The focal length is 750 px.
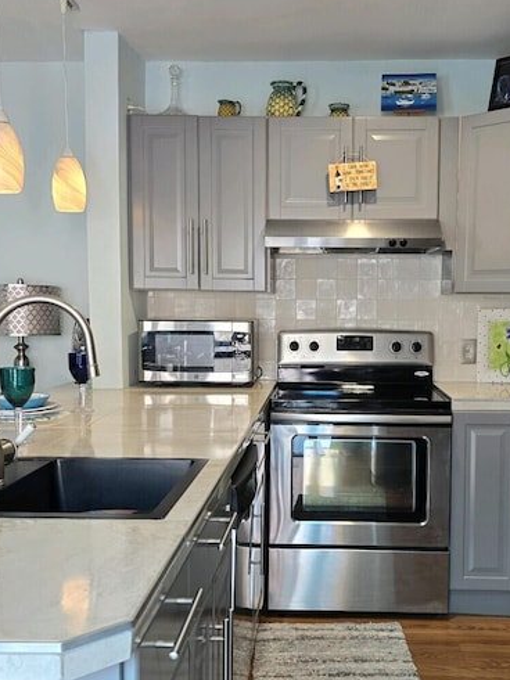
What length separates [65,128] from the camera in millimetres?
3592

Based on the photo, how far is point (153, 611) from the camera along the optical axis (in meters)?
1.02

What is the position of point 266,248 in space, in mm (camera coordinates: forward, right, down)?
(3451, 57, -416)

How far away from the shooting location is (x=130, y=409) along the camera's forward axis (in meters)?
2.77

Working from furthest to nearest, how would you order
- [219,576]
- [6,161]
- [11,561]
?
[6,161] → [219,576] → [11,561]

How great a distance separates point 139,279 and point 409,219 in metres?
1.25

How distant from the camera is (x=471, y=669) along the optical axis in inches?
103

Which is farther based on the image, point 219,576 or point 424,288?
point 424,288

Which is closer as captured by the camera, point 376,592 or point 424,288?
point 376,592

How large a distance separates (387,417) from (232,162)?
4.42 feet

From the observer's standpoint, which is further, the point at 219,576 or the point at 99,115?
the point at 99,115

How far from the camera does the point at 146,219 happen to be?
3.45m

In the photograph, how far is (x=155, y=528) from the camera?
4.30 feet

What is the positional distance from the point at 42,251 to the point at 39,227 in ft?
0.38

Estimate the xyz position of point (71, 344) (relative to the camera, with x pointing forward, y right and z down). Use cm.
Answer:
(380, -91, 2)

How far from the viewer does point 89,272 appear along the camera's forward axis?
11.1 feet

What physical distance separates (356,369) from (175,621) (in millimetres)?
2463

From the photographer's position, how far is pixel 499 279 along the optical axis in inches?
129

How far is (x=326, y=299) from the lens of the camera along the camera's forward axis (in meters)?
3.70

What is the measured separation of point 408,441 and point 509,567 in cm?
68

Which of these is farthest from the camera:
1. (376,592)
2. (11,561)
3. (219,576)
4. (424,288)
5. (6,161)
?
(424,288)

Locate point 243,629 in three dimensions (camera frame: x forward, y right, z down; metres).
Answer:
(2.16, -0.03, 0.84)

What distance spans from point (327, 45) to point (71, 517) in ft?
8.63
